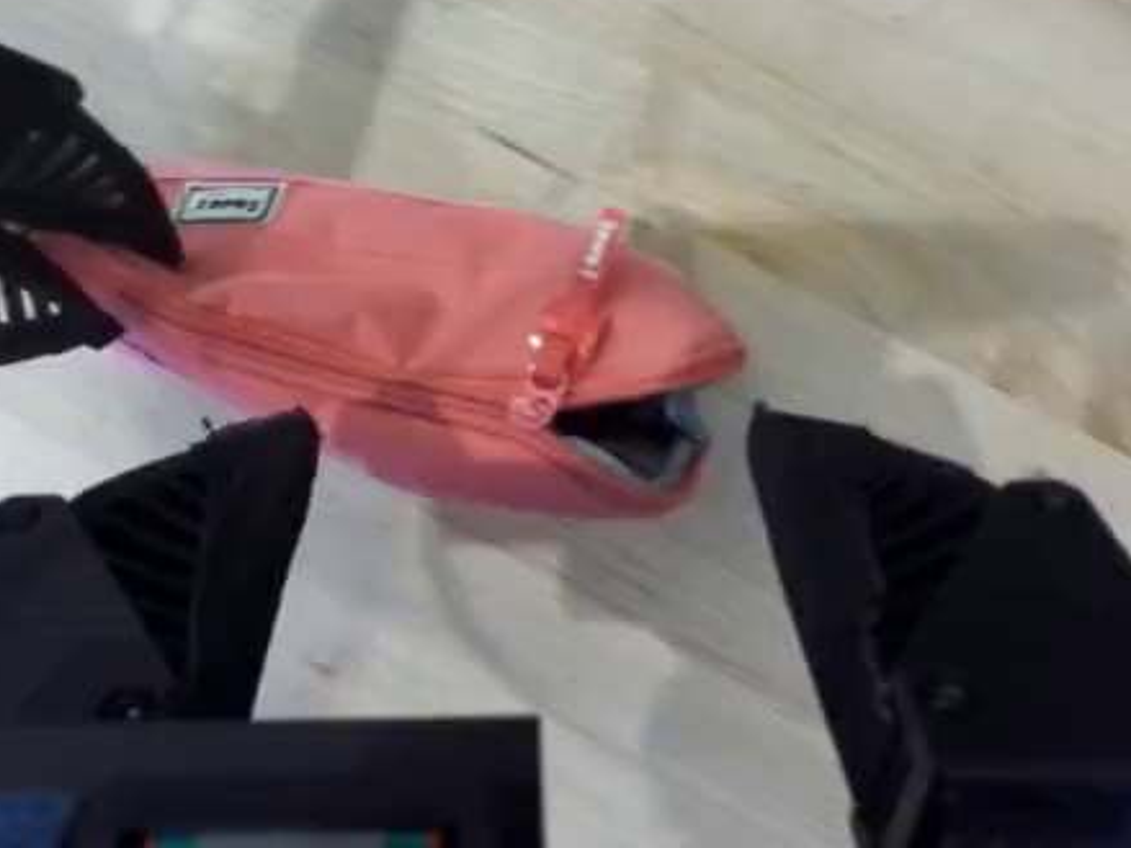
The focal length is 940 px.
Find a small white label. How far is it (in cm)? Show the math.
Position in the image: (243, 202)
Endpoints: (181, 203), (276, 203)
Size in the image = 276 − 181 = 95 px
Physical size ≈ 3.0 cm
Depth = focal length × physical size / size in the image = 940 × 3.0 / 95 = 29.7 cm
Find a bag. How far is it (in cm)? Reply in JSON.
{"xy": [495, 349], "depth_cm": 27.8}
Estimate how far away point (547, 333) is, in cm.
27.1
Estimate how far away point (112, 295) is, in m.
0.270
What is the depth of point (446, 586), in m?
0.355
